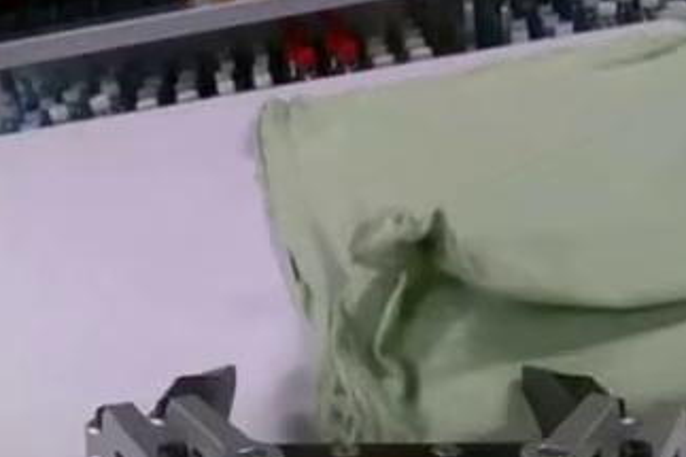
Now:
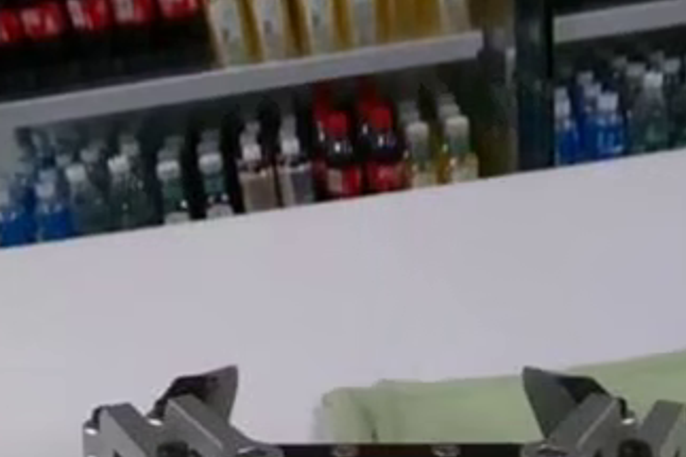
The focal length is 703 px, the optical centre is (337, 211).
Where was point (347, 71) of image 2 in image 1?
[314, 6]
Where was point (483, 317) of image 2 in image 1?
[396, 158]
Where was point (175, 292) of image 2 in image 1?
[142, 158]
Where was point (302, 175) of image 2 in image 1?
hidden
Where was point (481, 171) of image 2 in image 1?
hidden
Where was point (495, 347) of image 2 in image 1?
[403, 176]
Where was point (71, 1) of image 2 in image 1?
out of view
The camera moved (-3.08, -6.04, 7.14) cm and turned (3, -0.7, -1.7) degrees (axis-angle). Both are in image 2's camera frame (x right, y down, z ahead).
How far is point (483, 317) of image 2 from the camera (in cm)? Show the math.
Match in image 1: (396, 158)
Lens distortion: small
Corrected for the turn = (396, 158) rotated by (-3, 0.7, 1.7) degrees = (405, 197)
Shift in y = 197 - 317 = -120 px
Pixels from centre = 197 - 211 = -14 px
Depth = (focal length * move down - pixels from centre * move ahead) / shift = (703 * (-6.04) - (-14) * 7.14) / (-120) = (-4246.12 - (-99.96)) / (-120) = -4146.16 / (-120) = 34.6 cm
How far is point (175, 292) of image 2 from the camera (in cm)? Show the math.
Match in image 1: (142, 158)
Lens distortion: small
Corrected for the turn = (142, 158) rotated by (-3, 0.7, 1.7) degrees = (153, 189)
Shift in y = 189 - 292 = -103 px
Pixels from centre = 189 - 211 = -22 px
Depth = (focal length * move down - pixels from centre * move ahead) / shift = (703 * (-6.04) - (-22) * 7.14) / (-103) = (-4246.12 - (-157.08)) / (-103) = -4089.04 / (-103) = 39.7 cm
